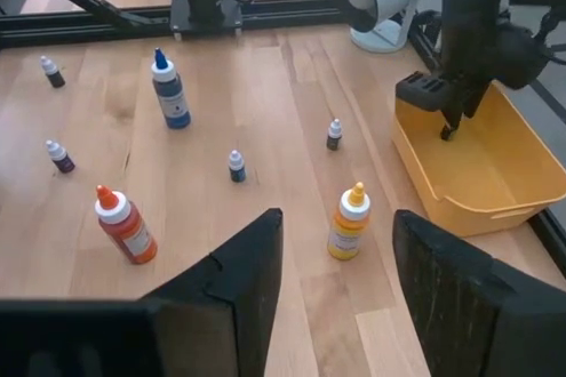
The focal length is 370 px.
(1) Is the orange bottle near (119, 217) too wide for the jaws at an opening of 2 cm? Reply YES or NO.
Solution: YES
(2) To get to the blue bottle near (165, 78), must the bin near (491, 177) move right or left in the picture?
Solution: left
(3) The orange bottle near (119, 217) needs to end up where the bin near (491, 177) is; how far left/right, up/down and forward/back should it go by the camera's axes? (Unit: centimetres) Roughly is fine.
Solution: right 41 cm; up 3 cm; forward 15 cm
